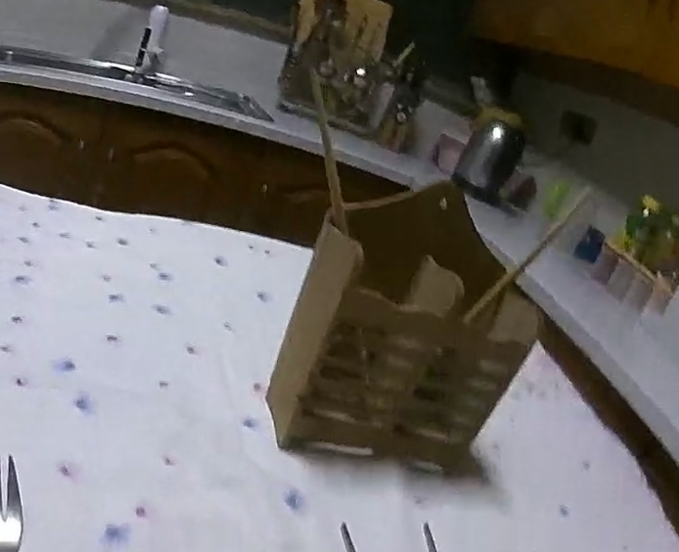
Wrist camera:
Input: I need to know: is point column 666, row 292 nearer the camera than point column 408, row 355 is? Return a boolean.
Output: false
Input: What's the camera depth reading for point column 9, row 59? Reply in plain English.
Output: Estimated at 140 cm.
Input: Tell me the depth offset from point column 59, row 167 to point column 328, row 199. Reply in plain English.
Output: By about 21 cm.
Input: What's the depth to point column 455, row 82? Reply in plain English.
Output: I'd estimate 214 cm.
